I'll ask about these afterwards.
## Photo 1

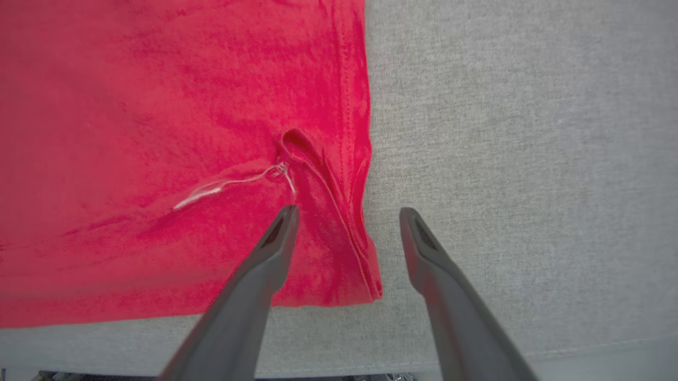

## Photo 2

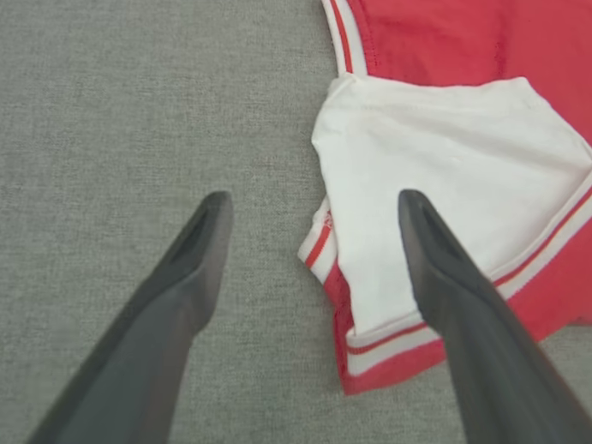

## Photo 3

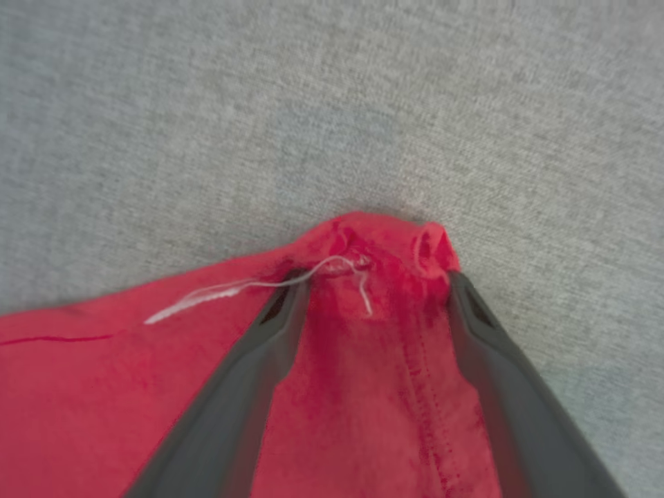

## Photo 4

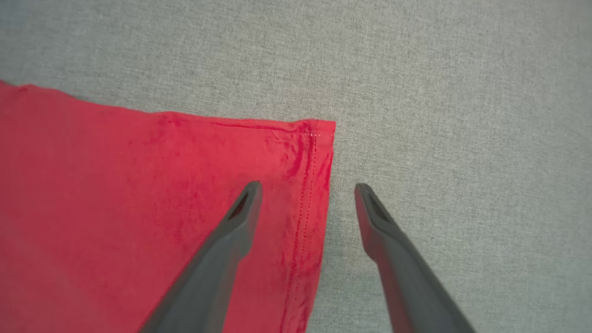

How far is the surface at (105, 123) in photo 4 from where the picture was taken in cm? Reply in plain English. The camera sees the surface at (105, 123) in photo 4 at a depth of 13.1cm.
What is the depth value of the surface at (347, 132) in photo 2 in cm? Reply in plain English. The camera is separated from the surface at (347, 132) in photo 2 by 18.7cm.
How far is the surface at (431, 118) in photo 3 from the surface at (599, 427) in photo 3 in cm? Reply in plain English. The distance from the surface at (431, 118) in photo 3 to the surface at (599, 427) in photo 3 is 10.5cm.
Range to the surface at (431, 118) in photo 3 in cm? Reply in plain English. The camera's distance to the surface at (431, 118) in photo 3 comes out to 8.1cm.
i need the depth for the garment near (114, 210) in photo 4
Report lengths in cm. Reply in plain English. The camera sees the garment near (114, 210) in photo 4 at a depth of 12.8cm.
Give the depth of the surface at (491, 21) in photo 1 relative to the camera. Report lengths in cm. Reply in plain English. As far as I can tell, the surface at (491, 21) in photo 1 is 12.7cm from the camera.
